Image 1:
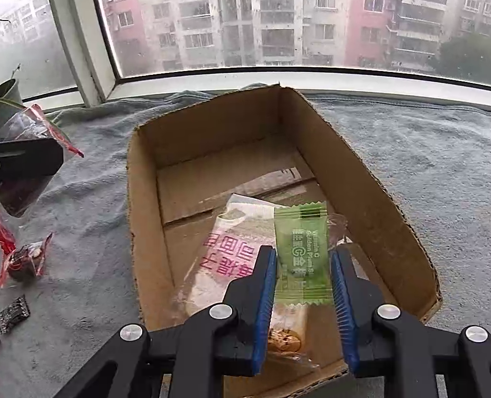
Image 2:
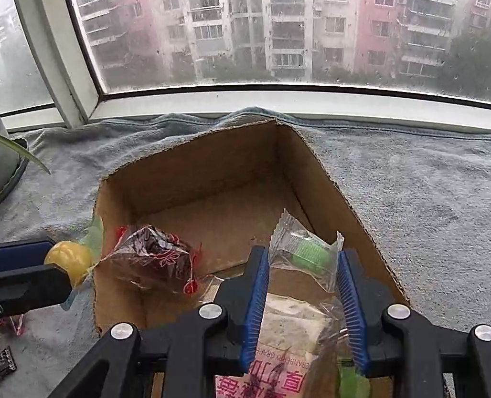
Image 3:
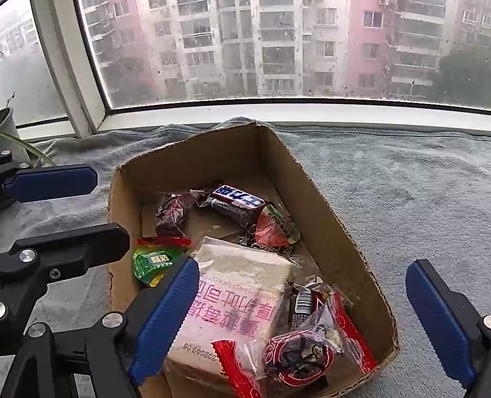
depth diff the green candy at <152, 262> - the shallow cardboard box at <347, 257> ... 0.041m
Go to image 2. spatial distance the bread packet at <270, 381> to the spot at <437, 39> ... 0.355m
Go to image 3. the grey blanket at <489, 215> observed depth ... 0.241m
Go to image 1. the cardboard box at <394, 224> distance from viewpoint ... 0.178m
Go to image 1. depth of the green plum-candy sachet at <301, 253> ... 0.121m
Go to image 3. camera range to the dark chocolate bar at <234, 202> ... 0.276m
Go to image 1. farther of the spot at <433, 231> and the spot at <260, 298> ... the spot at <433, 231>
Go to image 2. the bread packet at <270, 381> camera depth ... 0.140m
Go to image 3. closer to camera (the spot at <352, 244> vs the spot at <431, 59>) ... the spot at <352, 244>
